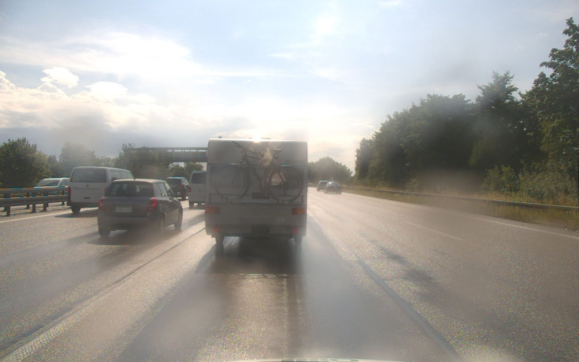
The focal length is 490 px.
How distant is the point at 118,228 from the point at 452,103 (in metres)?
35.5

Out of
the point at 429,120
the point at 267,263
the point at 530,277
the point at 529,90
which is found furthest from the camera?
the point at 429,120

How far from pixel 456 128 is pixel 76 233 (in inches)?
1337

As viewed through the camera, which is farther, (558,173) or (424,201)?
(424,201)

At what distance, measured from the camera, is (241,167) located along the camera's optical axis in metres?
9.81

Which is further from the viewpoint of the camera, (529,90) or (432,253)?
(529,90)

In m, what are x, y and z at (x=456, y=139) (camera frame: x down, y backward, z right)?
(-2.98, -39.62, 13.17)

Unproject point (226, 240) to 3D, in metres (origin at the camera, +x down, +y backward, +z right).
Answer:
(1.23, -9.96, -1.38)

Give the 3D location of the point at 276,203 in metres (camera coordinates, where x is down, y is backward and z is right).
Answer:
(0.49, -9.71, -0.35)

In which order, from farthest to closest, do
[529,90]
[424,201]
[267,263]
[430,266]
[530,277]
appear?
[424,201] → [529,90] → [267,263] → [430,266] → [530,277]

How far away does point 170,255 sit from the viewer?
376 inches

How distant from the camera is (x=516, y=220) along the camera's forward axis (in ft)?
68.4

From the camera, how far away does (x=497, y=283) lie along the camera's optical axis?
296 inches

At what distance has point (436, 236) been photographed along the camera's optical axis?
46.3ft

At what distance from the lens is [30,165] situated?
6727 centimetres

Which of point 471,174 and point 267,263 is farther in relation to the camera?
point 471,174

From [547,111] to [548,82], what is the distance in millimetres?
1537

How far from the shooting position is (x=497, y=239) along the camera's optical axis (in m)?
13.6

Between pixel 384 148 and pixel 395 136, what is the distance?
944cm

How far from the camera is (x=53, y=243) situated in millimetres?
11409

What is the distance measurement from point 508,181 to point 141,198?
25.6m

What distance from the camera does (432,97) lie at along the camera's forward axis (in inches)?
1680

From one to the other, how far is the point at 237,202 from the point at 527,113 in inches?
1353
